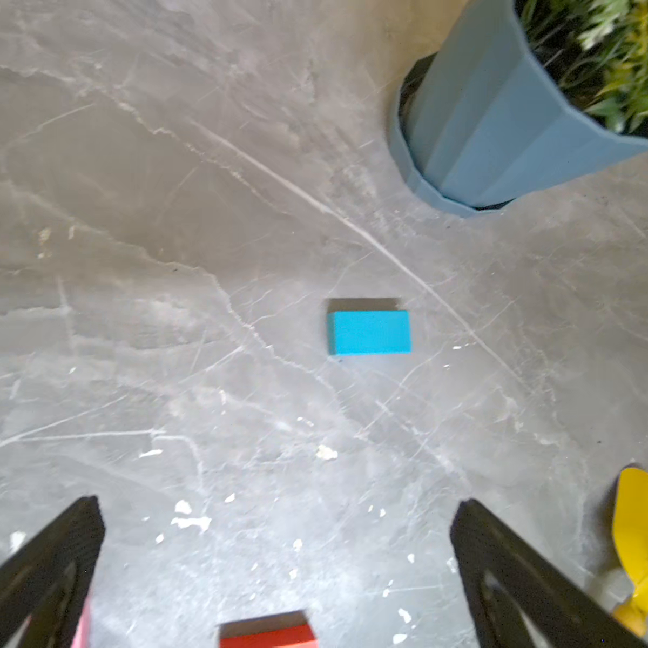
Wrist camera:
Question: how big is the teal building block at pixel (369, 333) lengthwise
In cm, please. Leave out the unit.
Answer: 6.2

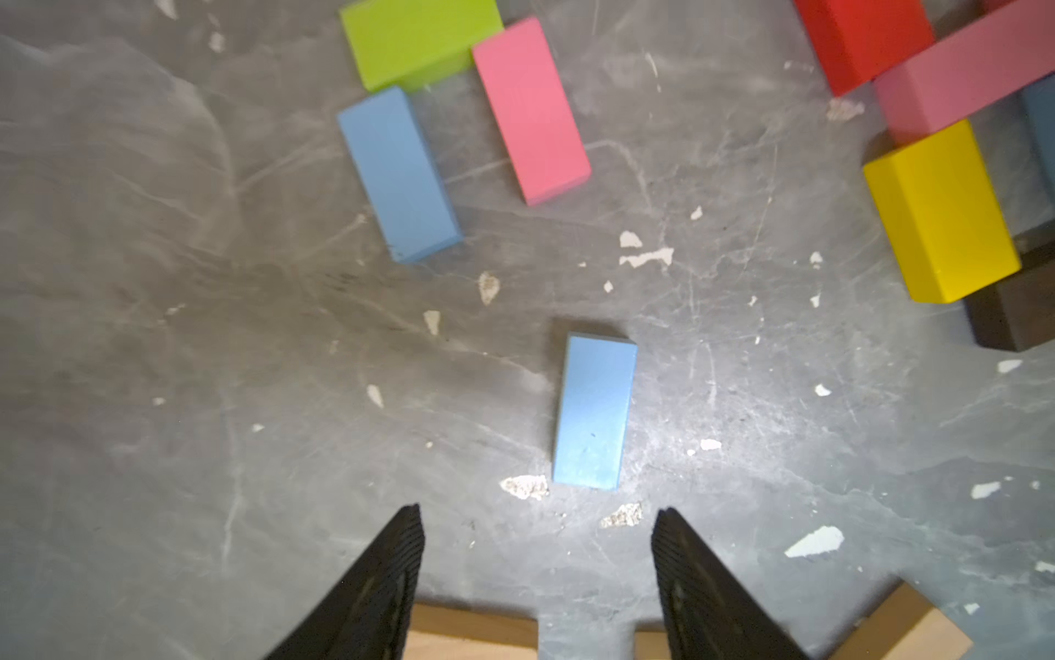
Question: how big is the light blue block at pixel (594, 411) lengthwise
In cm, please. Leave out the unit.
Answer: 6.2

